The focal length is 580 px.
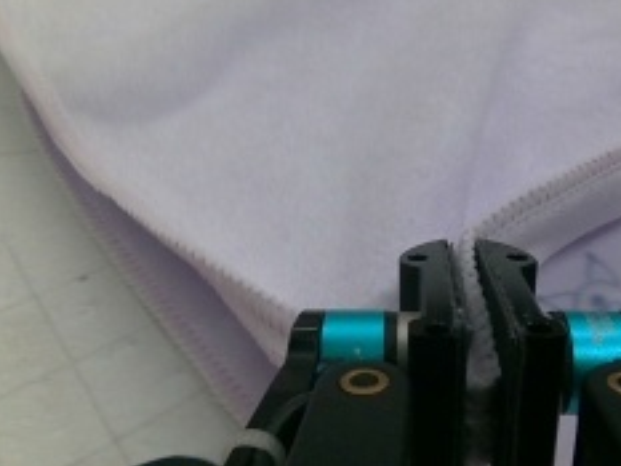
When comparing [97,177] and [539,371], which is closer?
[539,371]

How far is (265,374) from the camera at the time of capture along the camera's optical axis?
0.126 m

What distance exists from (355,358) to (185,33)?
16.8 cm

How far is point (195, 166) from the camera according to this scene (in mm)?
178

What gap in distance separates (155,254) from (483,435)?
107 millimetres

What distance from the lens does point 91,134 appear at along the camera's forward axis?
0.594 ft

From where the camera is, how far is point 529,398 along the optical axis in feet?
0.238

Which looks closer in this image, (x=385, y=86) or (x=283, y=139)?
(x=283, y=139)

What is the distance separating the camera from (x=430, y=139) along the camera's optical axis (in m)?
0.187

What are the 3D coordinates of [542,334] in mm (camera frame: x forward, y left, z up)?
(73, -31, -14)

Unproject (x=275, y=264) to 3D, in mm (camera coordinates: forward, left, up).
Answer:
(144, 8, -8)

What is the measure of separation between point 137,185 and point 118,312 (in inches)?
1.39

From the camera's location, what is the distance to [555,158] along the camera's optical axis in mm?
187

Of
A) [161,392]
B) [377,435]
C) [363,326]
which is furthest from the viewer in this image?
[161,392]

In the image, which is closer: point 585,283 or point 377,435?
point 377,435

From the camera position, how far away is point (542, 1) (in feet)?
0.917

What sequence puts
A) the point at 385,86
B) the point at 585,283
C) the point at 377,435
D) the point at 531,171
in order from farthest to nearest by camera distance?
the point at 385,86 → the point at 531,171 → the point at 585,283 → the point at 377,435

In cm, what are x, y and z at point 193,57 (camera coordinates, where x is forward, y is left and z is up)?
(21.1, 3.9, 6.0)

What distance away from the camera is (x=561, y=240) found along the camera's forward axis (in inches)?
6.50

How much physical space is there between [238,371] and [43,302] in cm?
5.8

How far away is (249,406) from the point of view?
0.126 m

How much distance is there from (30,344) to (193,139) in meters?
0.074

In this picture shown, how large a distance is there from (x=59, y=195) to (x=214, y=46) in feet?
0.247
